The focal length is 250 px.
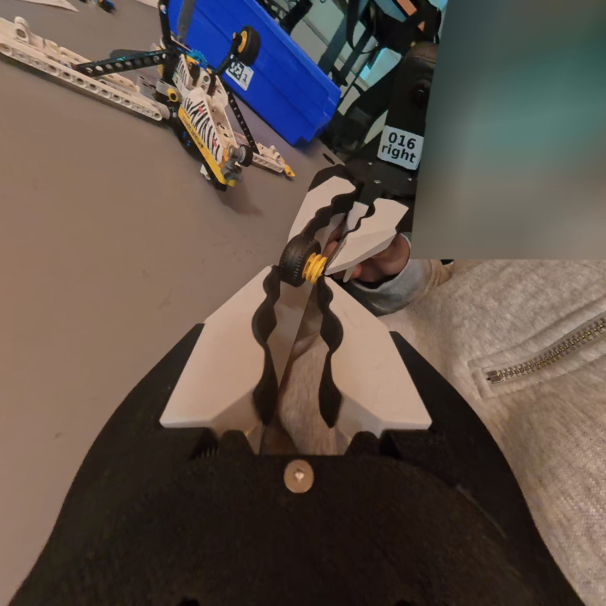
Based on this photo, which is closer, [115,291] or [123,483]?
[123,483]

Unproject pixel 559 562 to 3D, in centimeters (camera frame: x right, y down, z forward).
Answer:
(8.4, 8.5, 8.3)

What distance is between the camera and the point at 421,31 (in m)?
1.187

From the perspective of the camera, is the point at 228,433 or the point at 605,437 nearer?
the point at 228,433

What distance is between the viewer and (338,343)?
97mm

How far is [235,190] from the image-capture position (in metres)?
0.275

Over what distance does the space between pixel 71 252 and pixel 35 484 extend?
11.0 centimetres

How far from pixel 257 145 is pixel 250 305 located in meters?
0.332

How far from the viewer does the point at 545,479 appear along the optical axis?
0.317ft

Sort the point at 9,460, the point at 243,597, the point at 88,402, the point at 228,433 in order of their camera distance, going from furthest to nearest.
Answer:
the point at 88,402 → the point at 9,460 → the point at 228,433 → the point at 243,597

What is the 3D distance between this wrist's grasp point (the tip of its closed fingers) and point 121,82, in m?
0.280

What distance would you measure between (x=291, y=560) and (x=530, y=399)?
0.141 metres

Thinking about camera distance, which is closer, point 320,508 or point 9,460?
point 320,508

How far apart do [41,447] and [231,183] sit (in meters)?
0.200

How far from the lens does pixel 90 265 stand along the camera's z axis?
0.142 metres

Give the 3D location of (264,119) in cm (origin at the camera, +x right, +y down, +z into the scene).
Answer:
(-6.9, -32.7, 45.3)

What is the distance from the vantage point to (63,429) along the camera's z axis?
3.99 inches

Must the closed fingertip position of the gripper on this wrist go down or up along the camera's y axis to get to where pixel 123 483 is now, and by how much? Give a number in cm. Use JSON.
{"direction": "down", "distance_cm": 5.2}

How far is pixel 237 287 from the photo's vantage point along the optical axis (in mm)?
199

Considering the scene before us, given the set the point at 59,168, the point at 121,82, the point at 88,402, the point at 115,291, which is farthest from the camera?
the point at 121,82

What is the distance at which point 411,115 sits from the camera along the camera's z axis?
201 mm

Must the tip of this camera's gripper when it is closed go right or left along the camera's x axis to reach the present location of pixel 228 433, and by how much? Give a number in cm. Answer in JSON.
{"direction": "left", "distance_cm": 1.8}

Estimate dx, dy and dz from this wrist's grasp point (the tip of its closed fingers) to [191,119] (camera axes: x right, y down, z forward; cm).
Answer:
(-10.0, -15.0, 7.5)

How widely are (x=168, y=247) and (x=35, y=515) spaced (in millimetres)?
146

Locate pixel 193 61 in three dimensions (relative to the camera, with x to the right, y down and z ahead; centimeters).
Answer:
(-10.5, -23.1, 24.3)

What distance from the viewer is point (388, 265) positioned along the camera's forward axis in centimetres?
24.1

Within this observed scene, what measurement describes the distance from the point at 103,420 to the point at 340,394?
0.352 feet
